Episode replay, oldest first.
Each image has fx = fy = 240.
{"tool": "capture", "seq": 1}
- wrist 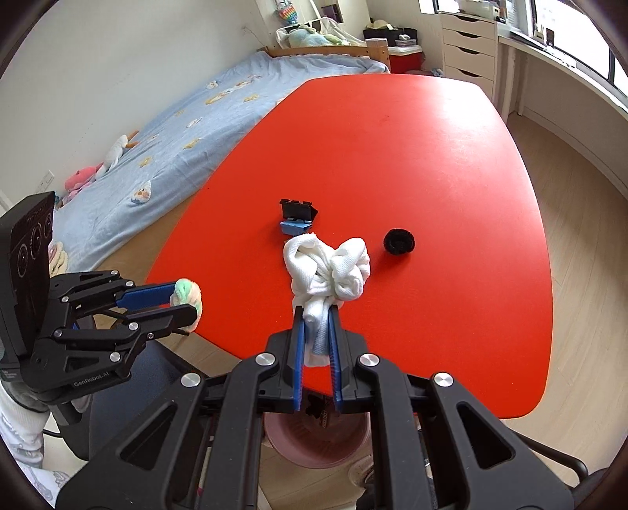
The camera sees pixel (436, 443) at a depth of 4.8cm.
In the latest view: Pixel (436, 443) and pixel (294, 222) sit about 25.1cm from each other.
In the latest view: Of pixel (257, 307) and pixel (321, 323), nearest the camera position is pixel (321, 323).
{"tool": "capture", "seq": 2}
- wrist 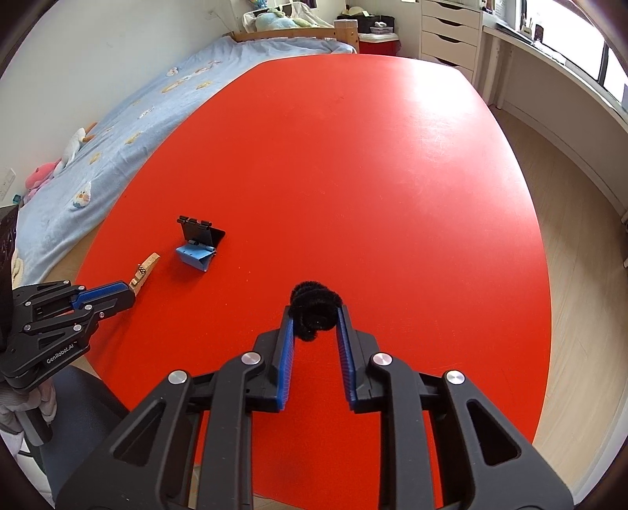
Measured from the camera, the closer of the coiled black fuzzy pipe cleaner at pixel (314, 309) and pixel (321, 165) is the coiled black fuzzy pipe cleaner at pixel (314, 309).
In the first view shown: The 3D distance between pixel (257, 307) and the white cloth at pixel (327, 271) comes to 14.8cm.
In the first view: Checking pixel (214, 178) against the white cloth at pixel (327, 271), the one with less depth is the white cloth at pixel (327, 271).
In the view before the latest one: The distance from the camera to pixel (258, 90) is 87.1cm.
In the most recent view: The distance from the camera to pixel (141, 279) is 17.5cm.
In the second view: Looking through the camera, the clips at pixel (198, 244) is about 19.2cm away.
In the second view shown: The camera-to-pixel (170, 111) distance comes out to 56.3cm.
